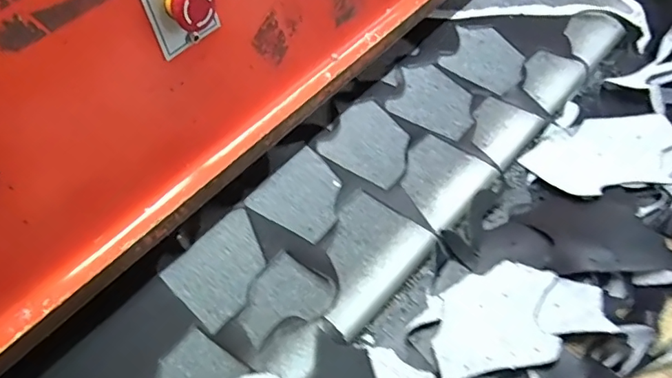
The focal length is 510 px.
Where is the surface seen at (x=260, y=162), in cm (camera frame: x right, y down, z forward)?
(-8.9, -3.1, 59.2)

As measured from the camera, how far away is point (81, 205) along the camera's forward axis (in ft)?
1.42

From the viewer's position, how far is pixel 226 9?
444 millimetres

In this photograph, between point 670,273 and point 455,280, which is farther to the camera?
point 455,280

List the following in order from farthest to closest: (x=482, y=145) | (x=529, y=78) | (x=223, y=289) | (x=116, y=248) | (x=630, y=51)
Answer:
1. (x=630, y=51)
2. (x=529, y=78)
3. (x=482, y=145)
4. (x=223, y=289)
5. (x=116, y=248)

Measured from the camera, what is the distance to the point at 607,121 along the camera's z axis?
0.60m

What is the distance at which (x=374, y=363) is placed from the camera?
476 millimetres

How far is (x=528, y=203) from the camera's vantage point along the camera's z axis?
0.58m

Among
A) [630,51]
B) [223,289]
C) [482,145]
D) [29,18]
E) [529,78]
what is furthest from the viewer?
[630,51]

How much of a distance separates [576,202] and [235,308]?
37.0cm

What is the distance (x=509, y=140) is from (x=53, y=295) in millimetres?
501

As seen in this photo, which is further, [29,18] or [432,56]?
[432,56]

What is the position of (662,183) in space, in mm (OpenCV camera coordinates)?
(336, -6, 539)

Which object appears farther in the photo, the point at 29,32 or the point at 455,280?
the point at 455,280

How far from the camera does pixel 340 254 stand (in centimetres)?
51.7

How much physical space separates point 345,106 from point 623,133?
32.2 centimetres

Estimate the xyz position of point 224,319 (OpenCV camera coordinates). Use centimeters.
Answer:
(-10.7, 12.5, 47.8)

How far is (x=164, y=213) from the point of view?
477 millimetres

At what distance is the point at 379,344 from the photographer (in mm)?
493

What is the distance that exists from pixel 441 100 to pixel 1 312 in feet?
1.70

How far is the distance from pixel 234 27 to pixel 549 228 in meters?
0.37

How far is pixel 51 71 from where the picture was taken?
35.0cm

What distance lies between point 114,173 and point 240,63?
161 mm
